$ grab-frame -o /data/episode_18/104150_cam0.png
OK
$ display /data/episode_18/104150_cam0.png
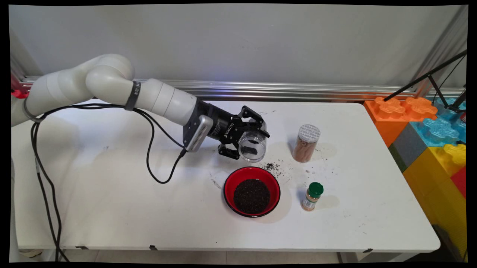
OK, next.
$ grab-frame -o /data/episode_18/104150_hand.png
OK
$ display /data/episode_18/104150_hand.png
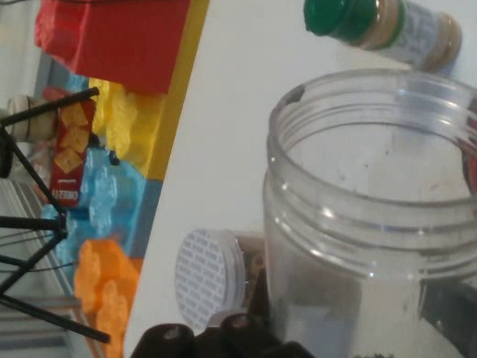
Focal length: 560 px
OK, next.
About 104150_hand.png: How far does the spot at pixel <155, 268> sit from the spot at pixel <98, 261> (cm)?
approx. 35.1 centimetres
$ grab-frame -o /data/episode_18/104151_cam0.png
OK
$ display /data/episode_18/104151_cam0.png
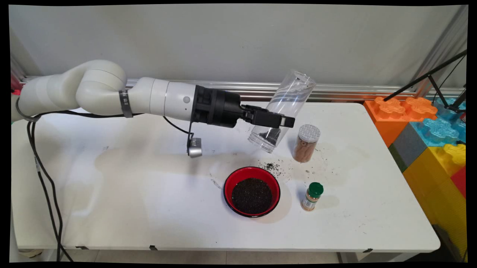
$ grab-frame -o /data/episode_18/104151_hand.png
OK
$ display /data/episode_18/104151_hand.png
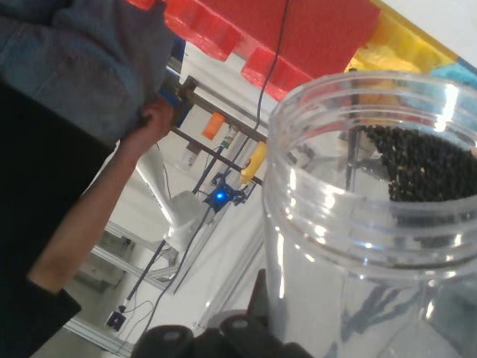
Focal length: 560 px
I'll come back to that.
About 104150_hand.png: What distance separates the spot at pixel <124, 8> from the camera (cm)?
approx. 81.8 centimetres
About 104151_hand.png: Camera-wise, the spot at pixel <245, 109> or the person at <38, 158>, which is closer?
the person at <38, 158>
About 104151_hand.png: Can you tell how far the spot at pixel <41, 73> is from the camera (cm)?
approx. 94.9 centimetres
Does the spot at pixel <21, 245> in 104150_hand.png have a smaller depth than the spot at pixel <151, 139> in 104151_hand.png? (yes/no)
no
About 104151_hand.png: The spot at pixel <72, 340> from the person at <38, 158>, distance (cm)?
approx. 430.9 centimetres
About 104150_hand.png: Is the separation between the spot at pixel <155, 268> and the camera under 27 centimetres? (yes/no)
no
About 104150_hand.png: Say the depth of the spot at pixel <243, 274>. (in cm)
approx. 34.2 centimetres
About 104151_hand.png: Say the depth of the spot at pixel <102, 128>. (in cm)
approx. 101.7 centimetres
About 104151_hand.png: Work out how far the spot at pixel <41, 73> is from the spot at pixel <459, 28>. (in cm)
approx. 66.8 centimetres
